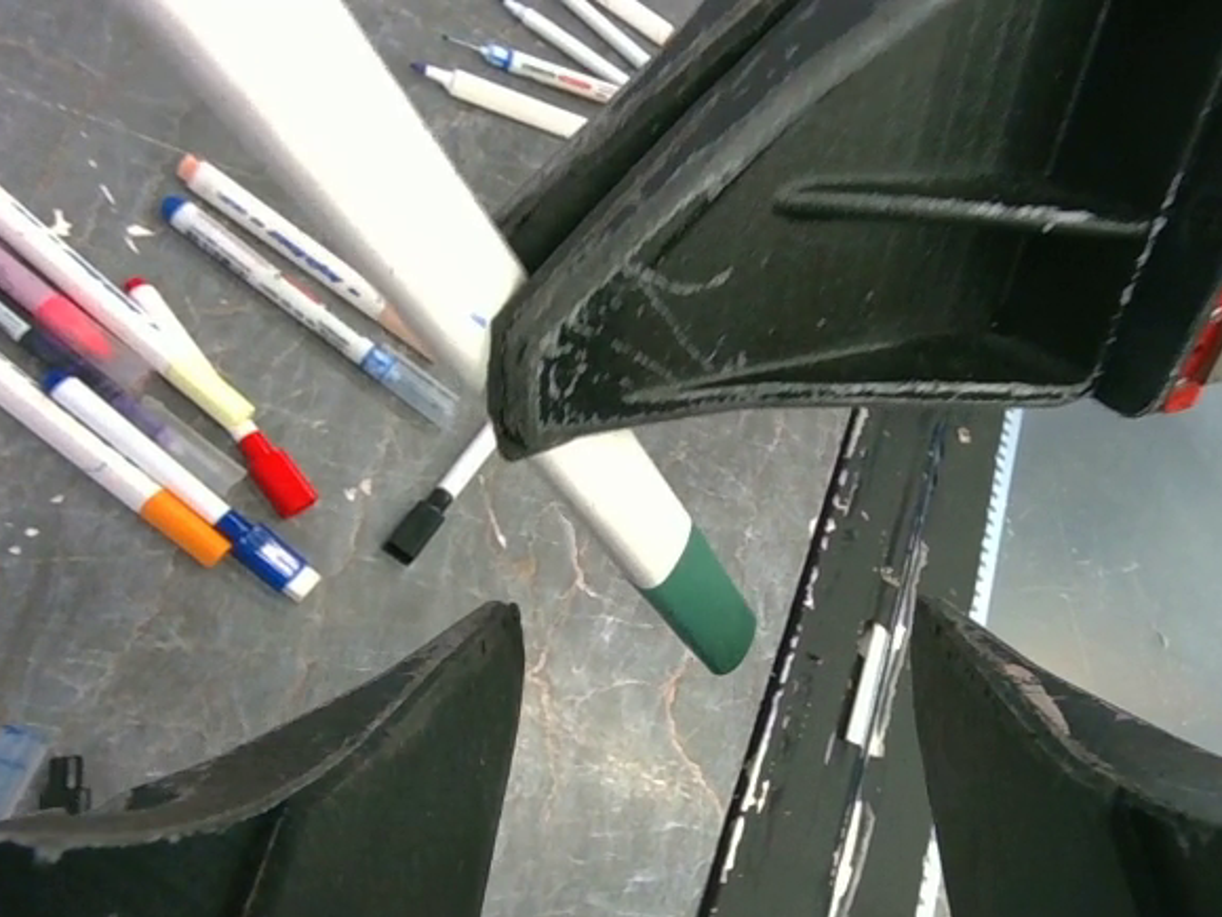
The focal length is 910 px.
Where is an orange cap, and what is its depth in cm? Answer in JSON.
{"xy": [167, 515], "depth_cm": 31.7}
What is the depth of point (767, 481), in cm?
49.2
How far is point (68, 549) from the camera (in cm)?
30.5
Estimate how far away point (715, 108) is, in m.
0.091
